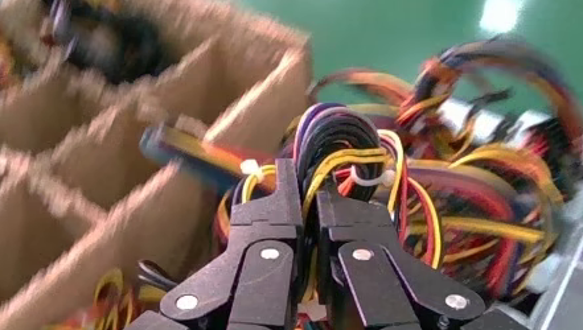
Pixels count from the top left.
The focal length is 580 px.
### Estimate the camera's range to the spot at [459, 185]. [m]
0.266m.

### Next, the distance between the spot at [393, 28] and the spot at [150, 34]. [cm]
170.6cm.

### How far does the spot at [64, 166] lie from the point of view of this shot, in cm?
39.0cm.

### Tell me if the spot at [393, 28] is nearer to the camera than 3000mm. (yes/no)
Yes.

